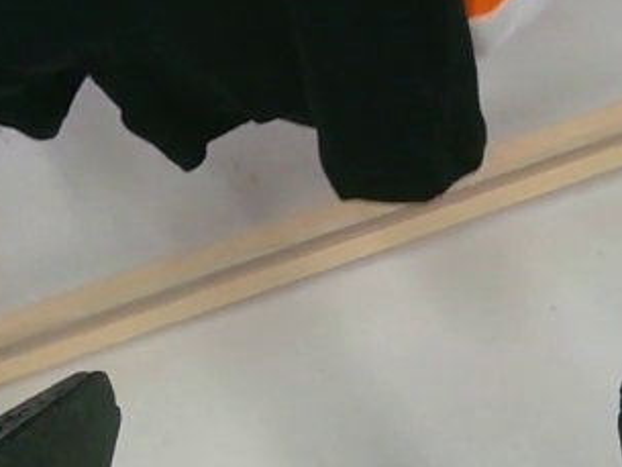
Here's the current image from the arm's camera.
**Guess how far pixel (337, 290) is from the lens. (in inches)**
19.8 inches

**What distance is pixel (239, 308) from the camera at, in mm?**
509 millimetres

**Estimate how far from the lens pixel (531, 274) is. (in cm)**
48.6 centimetres

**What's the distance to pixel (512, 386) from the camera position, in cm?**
45.5 centimetres

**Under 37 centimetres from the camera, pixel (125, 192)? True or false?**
false

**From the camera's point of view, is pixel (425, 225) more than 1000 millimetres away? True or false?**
false

